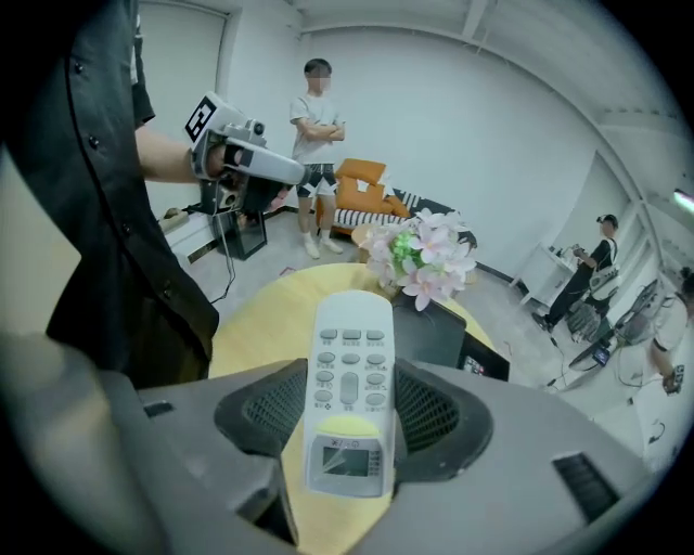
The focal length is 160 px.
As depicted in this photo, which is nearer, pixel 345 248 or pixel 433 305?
pixel 433 305

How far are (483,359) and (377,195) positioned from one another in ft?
6.131

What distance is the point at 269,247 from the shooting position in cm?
168.1

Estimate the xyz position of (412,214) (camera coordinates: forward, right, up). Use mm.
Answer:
(1921, 807, 823)

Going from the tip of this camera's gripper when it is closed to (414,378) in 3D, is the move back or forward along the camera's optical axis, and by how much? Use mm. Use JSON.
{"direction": "back", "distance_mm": 35}

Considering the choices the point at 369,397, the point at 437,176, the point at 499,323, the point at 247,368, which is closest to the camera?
the point at 369,397

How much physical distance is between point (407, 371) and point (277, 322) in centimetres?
27.8

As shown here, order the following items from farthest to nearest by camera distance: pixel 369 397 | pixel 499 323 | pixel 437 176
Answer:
pixel 437 176
pixel 499 323
pixel 369 397

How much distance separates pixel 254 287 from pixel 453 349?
1412mm

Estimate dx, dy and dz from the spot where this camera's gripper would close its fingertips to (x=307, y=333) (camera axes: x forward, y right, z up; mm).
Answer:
(182, -69, -47)

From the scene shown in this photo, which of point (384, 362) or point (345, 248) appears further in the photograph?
point (345, 248)

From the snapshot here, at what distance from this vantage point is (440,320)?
255 mm

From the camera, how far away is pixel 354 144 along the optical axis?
171.8 cm

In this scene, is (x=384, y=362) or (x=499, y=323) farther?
(x=499, y=323)

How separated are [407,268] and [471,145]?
7.213 feet

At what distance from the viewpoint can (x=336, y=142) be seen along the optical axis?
1748 mm

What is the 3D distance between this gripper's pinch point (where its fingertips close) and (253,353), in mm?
221

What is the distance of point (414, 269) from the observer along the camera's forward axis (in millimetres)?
265

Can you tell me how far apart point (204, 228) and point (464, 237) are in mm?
2627

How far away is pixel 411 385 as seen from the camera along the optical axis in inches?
2.87

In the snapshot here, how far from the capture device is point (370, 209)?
1.747 m

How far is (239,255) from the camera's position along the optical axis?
1411mm

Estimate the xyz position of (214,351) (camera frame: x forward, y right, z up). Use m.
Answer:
(0.228, -0.239, -0.129)

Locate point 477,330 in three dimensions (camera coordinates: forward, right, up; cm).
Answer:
(33.6, 32.0, -12.7)

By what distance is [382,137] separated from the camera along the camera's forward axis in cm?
157.1

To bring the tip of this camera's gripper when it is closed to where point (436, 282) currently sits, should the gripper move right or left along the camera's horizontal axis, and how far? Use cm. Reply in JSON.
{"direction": "right", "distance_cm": 15.0}

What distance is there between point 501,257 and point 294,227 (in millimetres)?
2966
